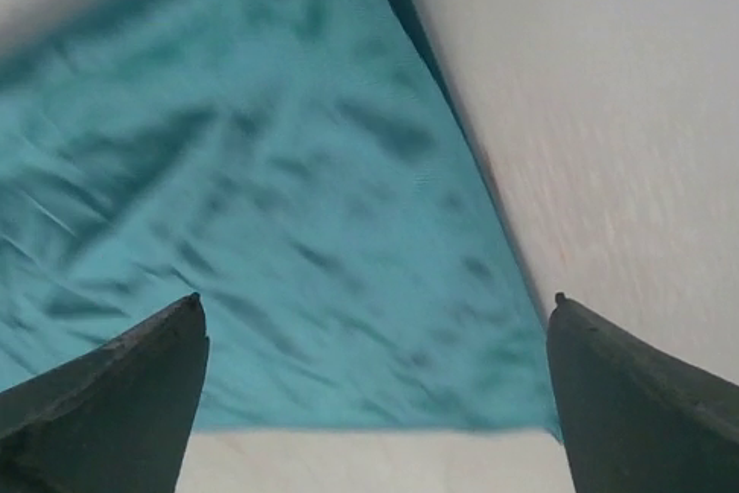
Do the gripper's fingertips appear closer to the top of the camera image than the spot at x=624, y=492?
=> yes
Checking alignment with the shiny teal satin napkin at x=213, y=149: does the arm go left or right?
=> left
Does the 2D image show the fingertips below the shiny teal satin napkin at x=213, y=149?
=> yes
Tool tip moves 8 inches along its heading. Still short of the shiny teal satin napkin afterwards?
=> no
